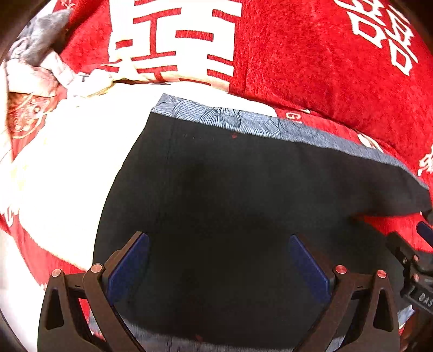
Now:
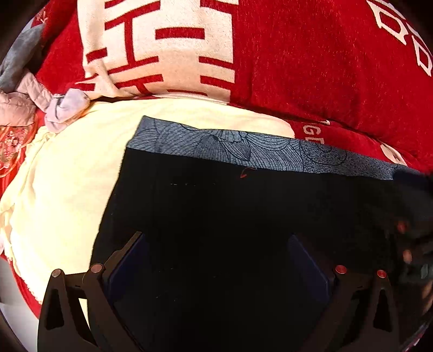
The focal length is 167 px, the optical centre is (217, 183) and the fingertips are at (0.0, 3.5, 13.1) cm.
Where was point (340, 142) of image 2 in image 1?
[315, 124]
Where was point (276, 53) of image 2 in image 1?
[266, 55]
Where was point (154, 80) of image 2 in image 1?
[169, 69]
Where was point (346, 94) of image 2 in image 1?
[321, 88]
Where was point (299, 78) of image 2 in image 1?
[283, 75]
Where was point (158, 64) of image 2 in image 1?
[175, 57]
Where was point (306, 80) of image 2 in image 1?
[289, 76]
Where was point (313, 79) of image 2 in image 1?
[294, 75]
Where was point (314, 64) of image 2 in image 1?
[295, 64]
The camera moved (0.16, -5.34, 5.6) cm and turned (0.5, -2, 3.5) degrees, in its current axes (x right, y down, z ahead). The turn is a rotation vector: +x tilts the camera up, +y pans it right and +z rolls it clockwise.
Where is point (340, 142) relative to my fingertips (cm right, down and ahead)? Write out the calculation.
Match in image 1: (315, 124)
Lens distortion: too large to triangulate
Depth by eye ≈ 19.4 cm
Right of the camera ≈ 18.4 cm
Down from the camera ≈ -6.1 cm
Offset = (right, down, depth) - fingertips = (18.4, -6.1, 19.4) - (0.0, 3.5, 13.1) = (18.4, -9.6, 6.3) cm
Between the fingers? no
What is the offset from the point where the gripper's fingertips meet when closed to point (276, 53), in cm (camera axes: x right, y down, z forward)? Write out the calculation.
Match in image 1: (266, 55)
Lens distortion: too large to triangulate
Depth by eye ≈ 15.4 cm
Right of the camera ≈ 7.4 cm
Down from the camera ≈ -16.4 cm
Offset = (right, down, depth) - fingertips = (7.4, -16.4, 15.4) - (0.0, 3.5, 13.1) = (7.4, -19.9, 2.3) cm
Between the fingers? no
